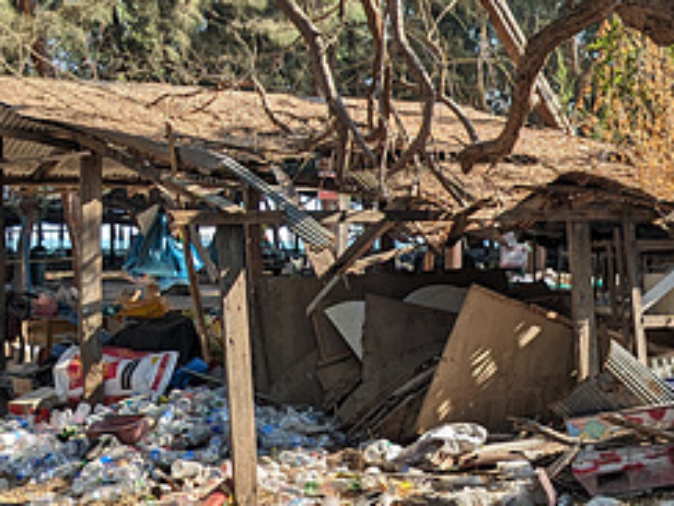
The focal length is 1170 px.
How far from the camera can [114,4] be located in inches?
805

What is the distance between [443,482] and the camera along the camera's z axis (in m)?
8.84

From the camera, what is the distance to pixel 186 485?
29.0 ft

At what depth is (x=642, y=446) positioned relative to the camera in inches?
333

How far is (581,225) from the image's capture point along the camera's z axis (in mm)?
10519

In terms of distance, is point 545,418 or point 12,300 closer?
point 545,418

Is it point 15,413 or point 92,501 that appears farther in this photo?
point 15,413

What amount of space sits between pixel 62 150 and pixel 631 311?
681 centimetres

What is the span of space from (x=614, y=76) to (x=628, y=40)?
877 mm

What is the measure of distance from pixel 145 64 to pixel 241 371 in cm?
1350

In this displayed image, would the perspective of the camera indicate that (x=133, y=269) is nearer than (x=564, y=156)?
No

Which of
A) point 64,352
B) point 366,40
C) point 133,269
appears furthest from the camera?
point 366,40

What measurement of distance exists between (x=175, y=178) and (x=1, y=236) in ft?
14.5

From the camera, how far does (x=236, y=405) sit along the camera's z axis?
8458mm

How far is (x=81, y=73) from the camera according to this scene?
2063 cm

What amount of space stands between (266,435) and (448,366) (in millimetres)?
1727

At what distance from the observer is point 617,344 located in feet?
33.8

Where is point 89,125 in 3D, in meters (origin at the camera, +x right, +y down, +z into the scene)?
(-2.17, -1.11, 10.66)

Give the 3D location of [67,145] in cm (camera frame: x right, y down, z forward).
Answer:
(-282, -112, 1273)

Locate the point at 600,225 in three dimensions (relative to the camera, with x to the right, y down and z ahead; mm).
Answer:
(2597, -272, 11391)

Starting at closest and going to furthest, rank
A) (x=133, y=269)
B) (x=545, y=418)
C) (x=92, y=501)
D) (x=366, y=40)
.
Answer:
1. (x=92, y=501)
2. (x=545, y=418)
3. (x=133, y=269)
4. (x=366, y=40)

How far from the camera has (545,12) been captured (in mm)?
24836

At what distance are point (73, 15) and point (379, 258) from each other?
969 centimetres
